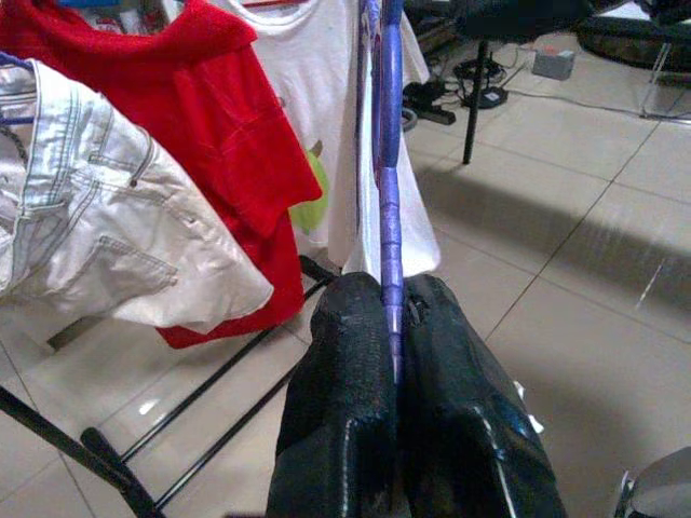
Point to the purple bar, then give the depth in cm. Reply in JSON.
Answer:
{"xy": [390, 194], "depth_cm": 9.4}

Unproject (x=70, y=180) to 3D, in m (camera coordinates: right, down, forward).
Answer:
(-0.290, -0.082, 0.451)

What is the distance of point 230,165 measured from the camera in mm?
634

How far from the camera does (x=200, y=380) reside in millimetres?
1078

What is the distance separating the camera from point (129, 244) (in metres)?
0.541

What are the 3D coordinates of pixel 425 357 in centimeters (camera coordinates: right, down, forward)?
(1.2, 1.5, 6.9)

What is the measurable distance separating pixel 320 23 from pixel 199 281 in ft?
1.583

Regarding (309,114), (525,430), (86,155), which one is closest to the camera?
(525,430)

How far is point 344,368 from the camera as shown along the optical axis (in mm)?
62

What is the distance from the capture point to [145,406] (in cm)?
104.6

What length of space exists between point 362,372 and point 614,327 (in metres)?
1.145

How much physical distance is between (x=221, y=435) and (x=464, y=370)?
1019 mm

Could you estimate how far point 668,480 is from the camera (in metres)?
0.480

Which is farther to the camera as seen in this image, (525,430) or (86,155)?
(86,155)

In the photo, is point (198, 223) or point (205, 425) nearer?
point (198, 223)

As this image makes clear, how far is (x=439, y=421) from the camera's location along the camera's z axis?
61 millimetres

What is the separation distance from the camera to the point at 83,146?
0.444m

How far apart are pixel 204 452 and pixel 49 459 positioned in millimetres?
364
